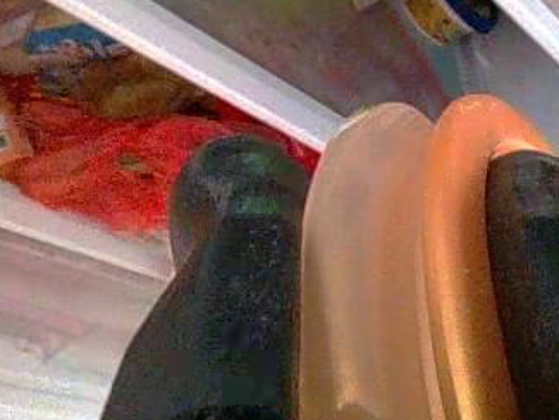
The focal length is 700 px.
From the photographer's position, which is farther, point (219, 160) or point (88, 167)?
point (88, 167)

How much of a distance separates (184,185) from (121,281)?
0.54 meters

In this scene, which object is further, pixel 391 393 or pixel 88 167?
pixel 88 167

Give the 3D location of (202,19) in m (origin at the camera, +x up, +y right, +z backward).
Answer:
(0.117, -0.047, -0.424)

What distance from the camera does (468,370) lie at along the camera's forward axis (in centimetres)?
6.5

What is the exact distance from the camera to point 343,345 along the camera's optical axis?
73mm

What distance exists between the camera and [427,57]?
649 millimetres

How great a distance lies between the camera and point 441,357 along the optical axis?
6.7cm

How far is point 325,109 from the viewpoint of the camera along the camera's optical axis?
48.1 cm

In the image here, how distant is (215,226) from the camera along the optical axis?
3.06 inches

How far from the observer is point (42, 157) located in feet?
1.72

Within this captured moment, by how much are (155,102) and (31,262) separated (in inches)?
6.87

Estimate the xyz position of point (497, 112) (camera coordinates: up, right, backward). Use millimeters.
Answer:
(15, 34, -105)

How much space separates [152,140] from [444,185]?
46.2 cm

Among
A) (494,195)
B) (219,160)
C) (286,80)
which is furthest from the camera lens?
(286,80)

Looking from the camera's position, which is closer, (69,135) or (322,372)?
(322,372)

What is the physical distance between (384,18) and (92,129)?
10.86 inches

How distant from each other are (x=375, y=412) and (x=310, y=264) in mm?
19

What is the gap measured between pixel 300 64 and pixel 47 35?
0.579 feet

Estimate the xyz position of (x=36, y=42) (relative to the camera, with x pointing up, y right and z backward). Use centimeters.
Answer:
(11.7, -16.8, -49.2)

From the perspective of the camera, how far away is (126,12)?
1.225 ft

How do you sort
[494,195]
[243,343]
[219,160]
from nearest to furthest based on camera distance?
[243,343], [494,195], [219,160]

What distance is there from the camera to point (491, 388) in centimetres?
6.5
